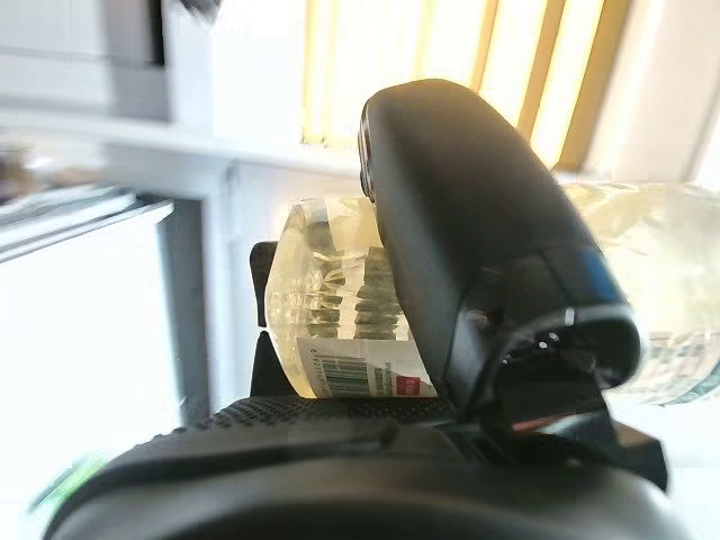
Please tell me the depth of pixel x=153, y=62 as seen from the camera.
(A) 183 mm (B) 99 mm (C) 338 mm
C
